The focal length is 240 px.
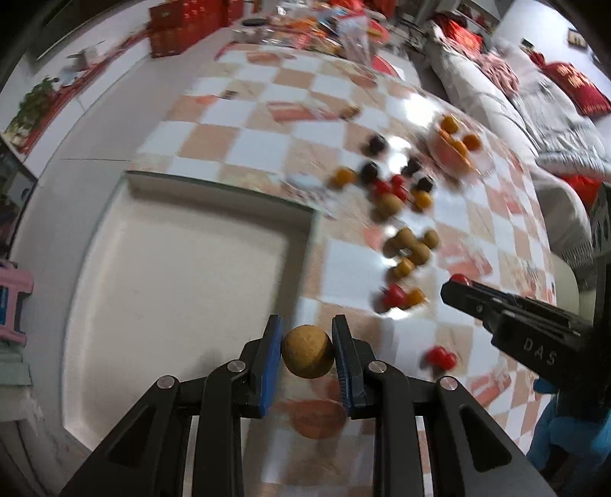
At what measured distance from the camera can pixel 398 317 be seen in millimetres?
221

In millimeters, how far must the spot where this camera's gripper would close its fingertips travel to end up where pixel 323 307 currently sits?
83

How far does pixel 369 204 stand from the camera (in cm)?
25.6

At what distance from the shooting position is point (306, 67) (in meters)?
0.328

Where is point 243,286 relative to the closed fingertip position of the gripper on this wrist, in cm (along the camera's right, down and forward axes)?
(-5.7, -1.2, 7.1)

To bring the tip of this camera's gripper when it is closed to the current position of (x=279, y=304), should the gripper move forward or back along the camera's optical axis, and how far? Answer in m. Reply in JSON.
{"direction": "forward", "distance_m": 0.073}

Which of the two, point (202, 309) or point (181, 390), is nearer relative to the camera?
point (181, 390)

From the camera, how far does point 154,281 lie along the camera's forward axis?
18.6 centimetres

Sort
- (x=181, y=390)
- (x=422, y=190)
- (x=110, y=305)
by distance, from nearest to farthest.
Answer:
(x=181, y=390)
(x=110, y=305)
(x=422, y=190)

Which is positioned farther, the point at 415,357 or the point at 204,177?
the point at 204,177

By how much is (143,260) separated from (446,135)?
43.1 centimetres

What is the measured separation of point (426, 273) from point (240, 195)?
0.212 meters

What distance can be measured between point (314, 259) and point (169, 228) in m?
0.148

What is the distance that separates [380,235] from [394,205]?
0.036 m

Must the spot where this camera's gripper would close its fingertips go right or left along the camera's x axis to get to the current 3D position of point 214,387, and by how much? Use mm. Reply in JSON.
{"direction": "left", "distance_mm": 30}

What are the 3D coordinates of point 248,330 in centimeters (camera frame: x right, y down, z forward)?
(-5.1, 5.9, 19.0)

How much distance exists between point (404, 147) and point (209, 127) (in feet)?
0.912

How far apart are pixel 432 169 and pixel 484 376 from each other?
0.993ft

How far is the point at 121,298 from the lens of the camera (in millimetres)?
174

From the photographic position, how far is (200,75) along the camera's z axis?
0.288 m

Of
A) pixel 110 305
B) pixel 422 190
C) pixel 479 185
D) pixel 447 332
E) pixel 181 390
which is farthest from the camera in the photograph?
pixel 479 185

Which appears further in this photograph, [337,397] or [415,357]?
[415,357]

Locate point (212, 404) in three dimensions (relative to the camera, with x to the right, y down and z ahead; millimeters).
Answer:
(-29, 43, 58)

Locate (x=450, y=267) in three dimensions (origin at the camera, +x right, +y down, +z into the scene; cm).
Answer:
(17.4, 0.7, 25.1)

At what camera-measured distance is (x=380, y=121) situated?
311 millimetres

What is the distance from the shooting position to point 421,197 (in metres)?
0.256

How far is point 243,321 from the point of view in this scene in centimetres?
19.2
